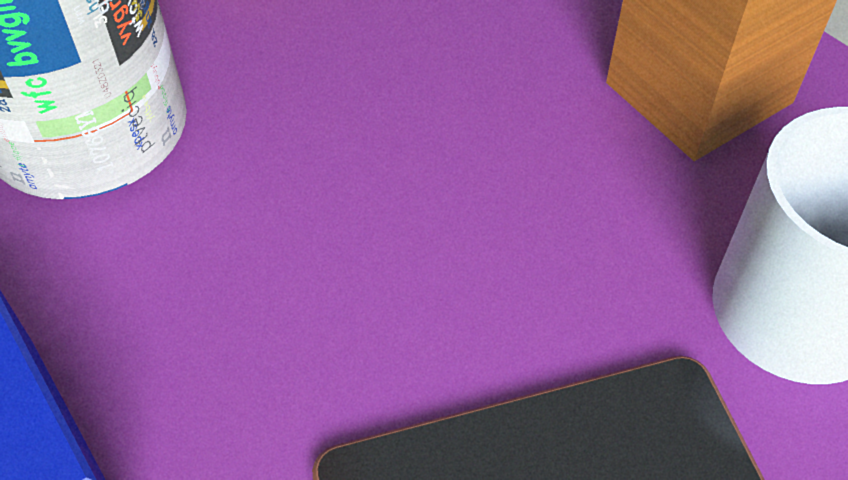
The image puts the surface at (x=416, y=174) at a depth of 43 cm.
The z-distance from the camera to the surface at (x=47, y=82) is 36 cm.
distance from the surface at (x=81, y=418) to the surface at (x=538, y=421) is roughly 16 cm
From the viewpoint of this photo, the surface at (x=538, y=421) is 35 cm away.
